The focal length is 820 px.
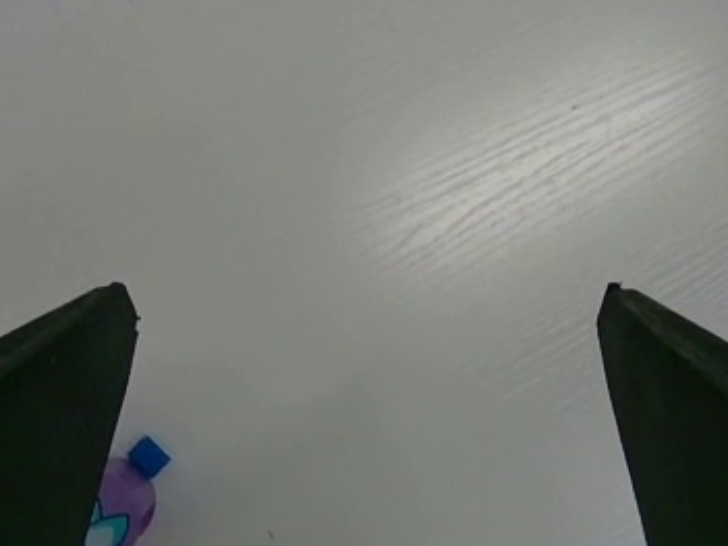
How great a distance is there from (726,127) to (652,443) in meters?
0.319

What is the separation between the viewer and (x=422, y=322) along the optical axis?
0.379 meters

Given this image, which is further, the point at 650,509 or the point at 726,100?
the point at 726,100

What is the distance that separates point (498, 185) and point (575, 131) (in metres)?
0.047

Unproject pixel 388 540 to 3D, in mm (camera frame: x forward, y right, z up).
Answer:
(374, 12, -119)

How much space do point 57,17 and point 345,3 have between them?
0.135 metres

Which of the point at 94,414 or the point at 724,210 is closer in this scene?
the point at 94,414

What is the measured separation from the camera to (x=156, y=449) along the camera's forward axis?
368mm

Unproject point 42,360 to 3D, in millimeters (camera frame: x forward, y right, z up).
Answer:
(116, -44, -12)

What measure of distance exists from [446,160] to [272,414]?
0.141 m

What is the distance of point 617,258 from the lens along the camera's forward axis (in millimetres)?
385

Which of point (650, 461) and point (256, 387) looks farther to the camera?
point (256, 387)

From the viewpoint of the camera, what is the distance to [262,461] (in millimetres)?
372

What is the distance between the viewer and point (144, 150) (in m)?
0.375

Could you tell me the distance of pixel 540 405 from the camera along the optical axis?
0.380 m

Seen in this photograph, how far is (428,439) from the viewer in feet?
1.236

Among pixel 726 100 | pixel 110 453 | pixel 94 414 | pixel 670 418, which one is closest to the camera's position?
pixel 670 418

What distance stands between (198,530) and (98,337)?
0.256 meters

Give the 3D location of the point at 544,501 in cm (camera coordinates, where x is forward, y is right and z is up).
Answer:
(37.8, 8.3, -10.4)

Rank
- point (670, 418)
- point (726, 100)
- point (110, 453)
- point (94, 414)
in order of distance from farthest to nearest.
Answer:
point (726, 100)
point (110, 453)
point (94, 414)
point (670, 418)

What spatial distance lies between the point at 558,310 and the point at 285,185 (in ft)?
0.462

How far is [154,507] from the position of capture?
0.369m

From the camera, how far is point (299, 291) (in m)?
0.376
